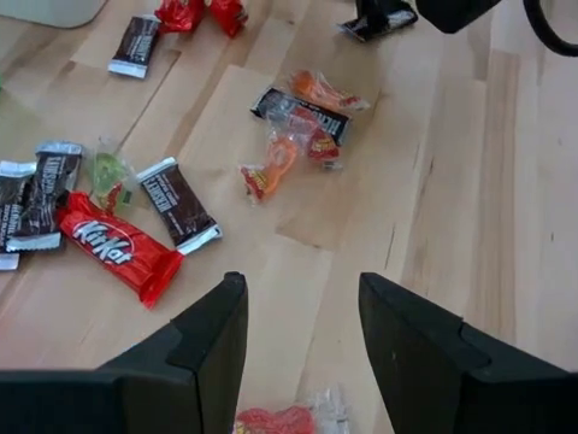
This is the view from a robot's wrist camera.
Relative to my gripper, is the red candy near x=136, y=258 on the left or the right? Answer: left
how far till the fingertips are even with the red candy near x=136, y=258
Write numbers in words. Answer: twelve centimetres
